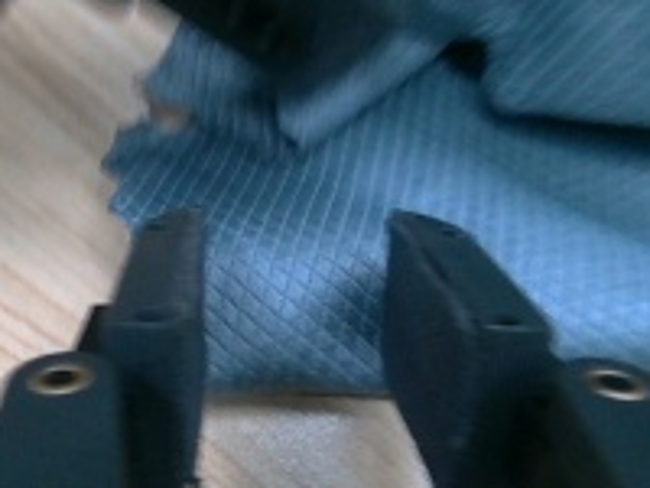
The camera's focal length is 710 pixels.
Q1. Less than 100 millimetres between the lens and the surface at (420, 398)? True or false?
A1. true

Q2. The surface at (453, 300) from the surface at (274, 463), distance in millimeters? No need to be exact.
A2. 48 millimetres

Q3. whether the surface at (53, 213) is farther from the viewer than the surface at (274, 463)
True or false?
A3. true

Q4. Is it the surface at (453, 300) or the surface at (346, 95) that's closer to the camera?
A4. the surface at (453, 300)

